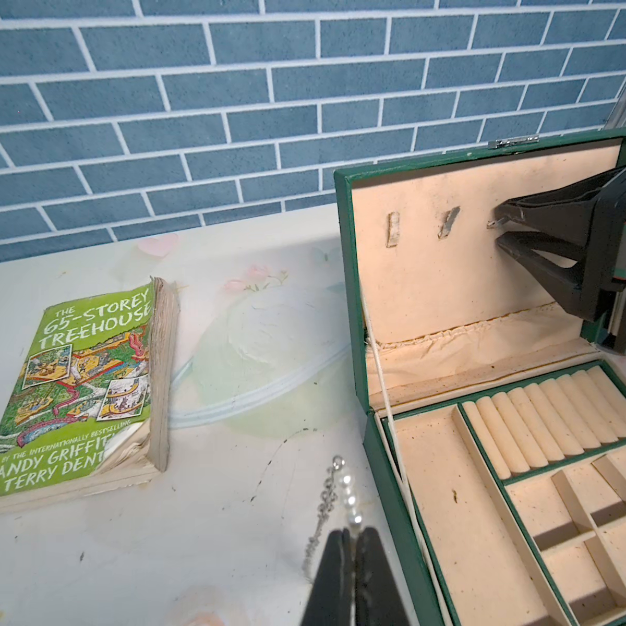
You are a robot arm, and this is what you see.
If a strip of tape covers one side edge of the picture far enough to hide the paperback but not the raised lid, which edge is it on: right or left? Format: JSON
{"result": "left"}

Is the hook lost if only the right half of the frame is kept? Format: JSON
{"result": "no"}

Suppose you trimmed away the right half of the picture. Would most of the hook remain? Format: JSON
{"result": "no"}

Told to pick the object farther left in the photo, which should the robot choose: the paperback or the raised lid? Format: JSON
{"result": "the paperback"}

